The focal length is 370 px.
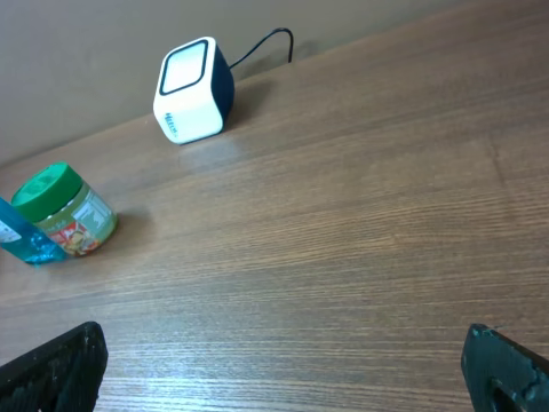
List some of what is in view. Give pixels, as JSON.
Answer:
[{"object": "thin black cable", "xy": [291, 44]}]

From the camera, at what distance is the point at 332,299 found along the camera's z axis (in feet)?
0.794

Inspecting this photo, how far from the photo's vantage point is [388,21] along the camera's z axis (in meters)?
0.516

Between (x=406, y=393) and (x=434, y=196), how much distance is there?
139 mm

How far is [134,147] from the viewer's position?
22.67 inches

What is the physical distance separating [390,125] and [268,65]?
12.01 inches

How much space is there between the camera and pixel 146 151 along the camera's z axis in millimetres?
541

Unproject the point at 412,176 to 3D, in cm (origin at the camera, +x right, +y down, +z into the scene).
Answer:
(10.9, -2.3, 28.9)

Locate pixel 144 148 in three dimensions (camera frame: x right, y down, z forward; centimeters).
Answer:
(-19.2, -8.6, 55.5)

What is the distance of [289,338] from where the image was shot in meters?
0.234

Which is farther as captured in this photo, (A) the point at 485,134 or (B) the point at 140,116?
(B) the point at 140,116

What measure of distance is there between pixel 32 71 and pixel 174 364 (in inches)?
25.00

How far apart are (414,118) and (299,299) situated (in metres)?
0.203

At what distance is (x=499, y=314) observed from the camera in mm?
192

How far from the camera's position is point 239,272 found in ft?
0.963

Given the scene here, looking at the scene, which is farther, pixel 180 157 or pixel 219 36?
pixel 219 36

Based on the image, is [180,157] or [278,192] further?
[180,157]

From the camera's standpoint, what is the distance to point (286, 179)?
0.355 metres
